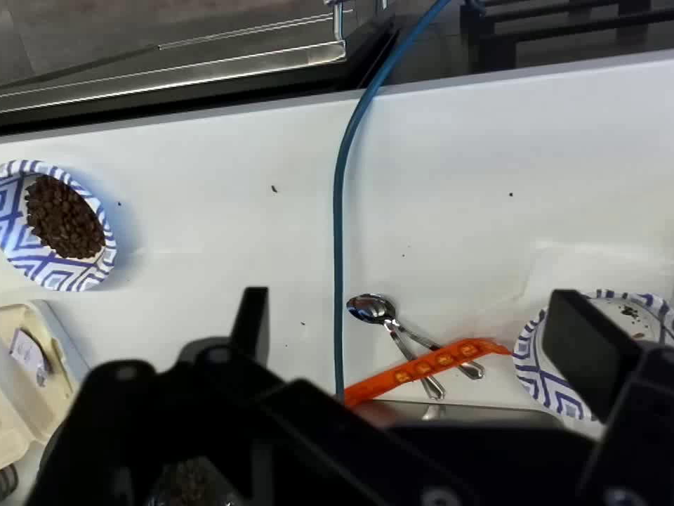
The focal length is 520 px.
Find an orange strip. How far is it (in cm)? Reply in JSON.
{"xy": [465, 350], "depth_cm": 52.9}
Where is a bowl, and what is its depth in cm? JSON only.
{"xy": [63, 275], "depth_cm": 57.4}
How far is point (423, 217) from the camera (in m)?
0.48
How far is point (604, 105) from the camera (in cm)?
40.0
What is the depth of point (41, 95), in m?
0.54
